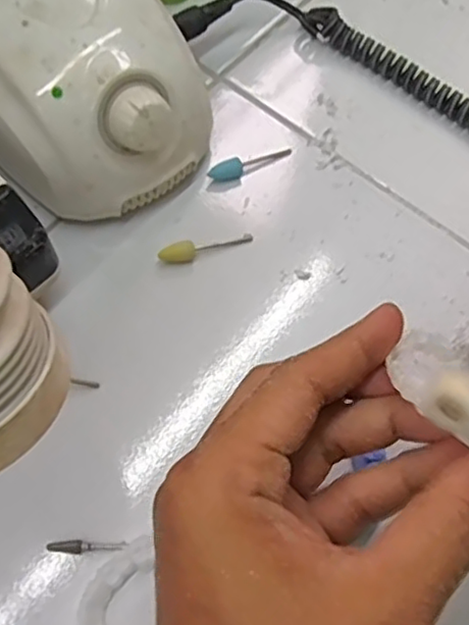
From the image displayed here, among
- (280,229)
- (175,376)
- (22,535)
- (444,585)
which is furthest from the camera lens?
(280,229)

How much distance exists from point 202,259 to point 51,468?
0.124 meters

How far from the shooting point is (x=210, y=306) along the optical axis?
32.5cm

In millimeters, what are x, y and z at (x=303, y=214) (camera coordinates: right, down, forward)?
(36, -52, 349)

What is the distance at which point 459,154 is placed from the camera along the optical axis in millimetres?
372

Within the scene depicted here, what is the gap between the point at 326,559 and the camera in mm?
184

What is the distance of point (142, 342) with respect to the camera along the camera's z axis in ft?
1.035

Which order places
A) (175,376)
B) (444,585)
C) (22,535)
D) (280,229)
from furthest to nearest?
(280,229)
(175,376)
(22,535)
(444,585)

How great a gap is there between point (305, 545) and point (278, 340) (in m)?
0.144

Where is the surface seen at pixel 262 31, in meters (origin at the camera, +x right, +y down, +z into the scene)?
(0.017, -0.173, 0.398)

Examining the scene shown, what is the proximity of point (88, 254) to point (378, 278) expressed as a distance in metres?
0.148

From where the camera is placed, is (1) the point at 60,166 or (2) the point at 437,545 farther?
(1) the point at 60,166

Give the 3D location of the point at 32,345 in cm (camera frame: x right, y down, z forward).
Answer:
(-5.4, 0.9, 17.5)

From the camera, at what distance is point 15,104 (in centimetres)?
29.0

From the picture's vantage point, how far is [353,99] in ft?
1.254

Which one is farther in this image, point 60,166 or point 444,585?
point 60,166

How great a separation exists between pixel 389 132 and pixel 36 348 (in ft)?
0.880

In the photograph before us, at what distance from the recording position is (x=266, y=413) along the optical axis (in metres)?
0.198

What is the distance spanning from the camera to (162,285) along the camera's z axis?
327 millimetres

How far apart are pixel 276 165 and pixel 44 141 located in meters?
0.128

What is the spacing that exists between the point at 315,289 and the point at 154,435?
108 mm

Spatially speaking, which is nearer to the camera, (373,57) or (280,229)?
(280,229)

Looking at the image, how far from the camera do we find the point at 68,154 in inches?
11.67
